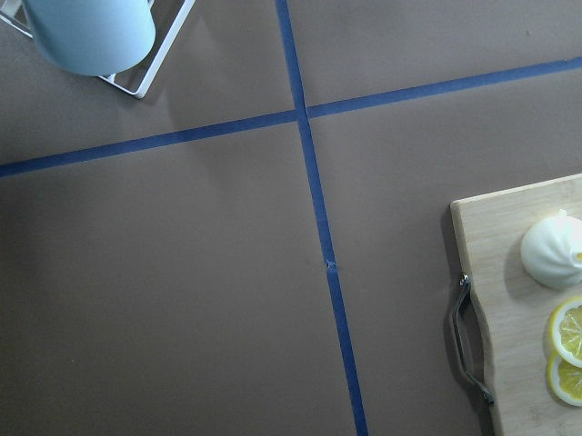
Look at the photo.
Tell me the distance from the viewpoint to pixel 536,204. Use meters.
Roughly 0.353 meters.
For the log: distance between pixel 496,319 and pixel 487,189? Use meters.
Roughly 0.111 meters.
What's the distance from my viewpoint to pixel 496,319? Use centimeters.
Roughly 35.6 centimeters.
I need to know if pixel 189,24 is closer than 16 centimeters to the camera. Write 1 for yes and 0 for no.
0
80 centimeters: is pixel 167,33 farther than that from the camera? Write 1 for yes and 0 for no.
0
